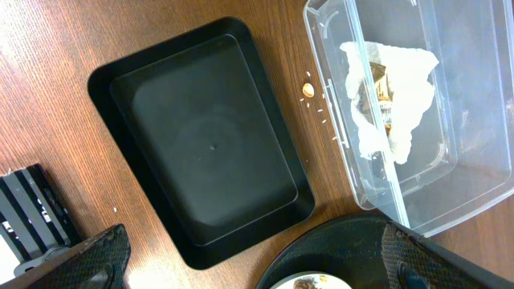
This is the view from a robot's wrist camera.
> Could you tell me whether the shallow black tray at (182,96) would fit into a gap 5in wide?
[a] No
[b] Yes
[a]
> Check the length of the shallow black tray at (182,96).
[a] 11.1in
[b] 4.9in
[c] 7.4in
[a]
